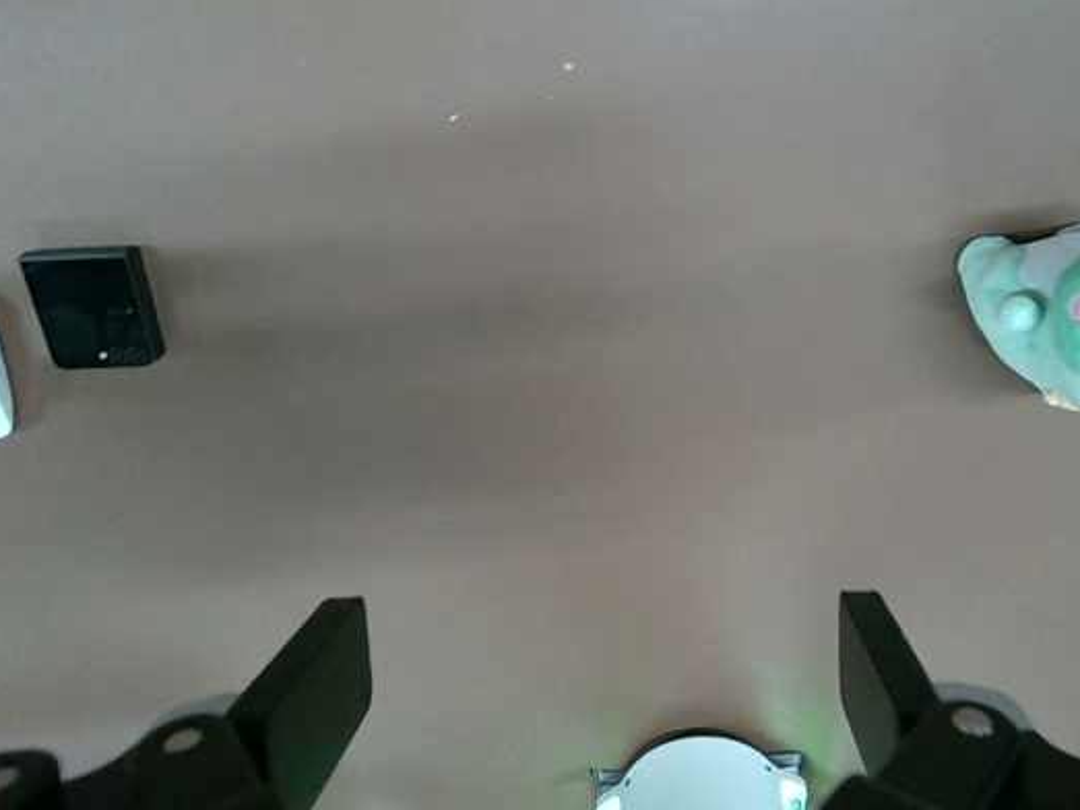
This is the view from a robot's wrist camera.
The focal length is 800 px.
| the black phone width, estimated | 7.7 cm |
| camera-to-black phone distance | 53.0 cm |
